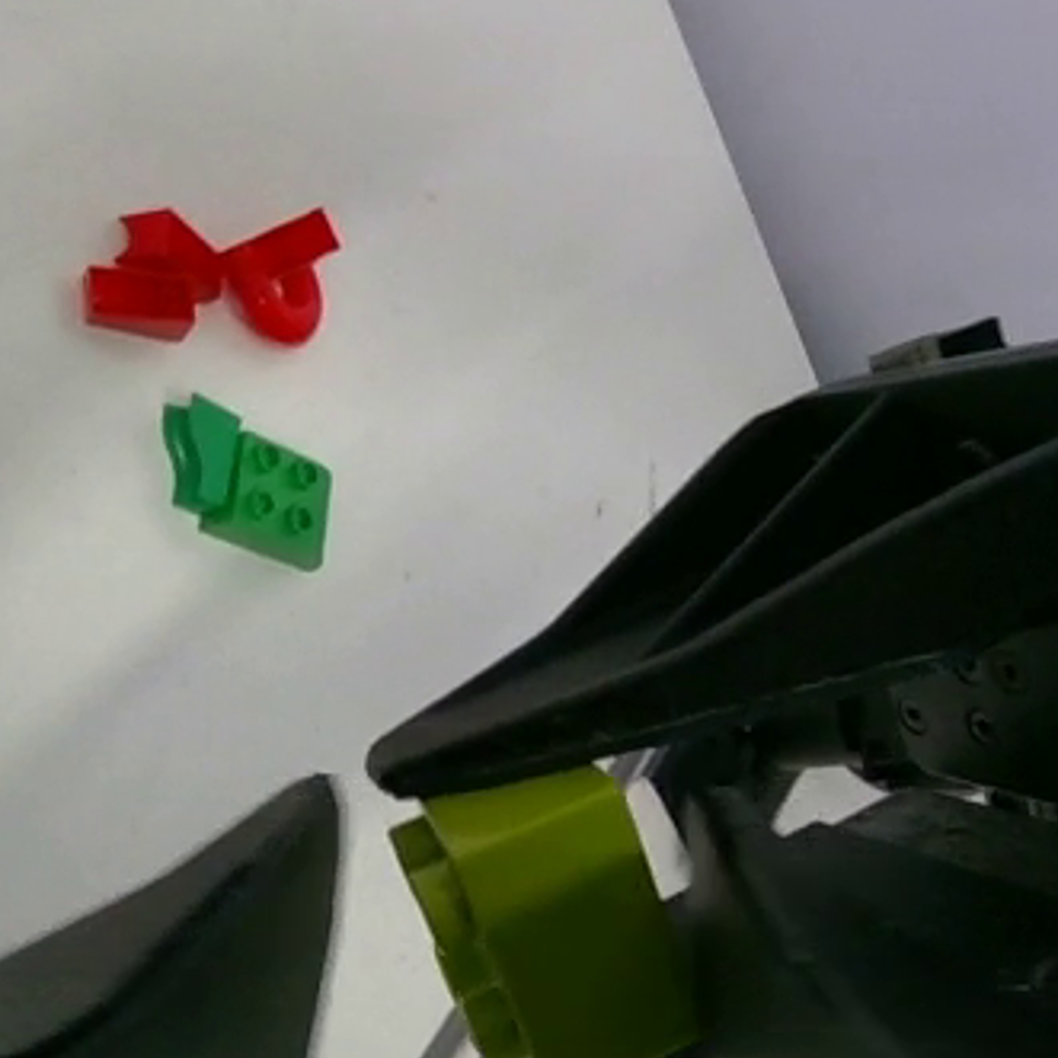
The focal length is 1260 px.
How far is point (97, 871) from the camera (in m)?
0.362
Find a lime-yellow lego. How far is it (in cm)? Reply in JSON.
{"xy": [557, 950], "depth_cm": 13.3}
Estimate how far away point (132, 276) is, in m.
0.381
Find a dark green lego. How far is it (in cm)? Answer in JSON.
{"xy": [254, 490], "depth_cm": 39.7}
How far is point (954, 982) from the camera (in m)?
0.087
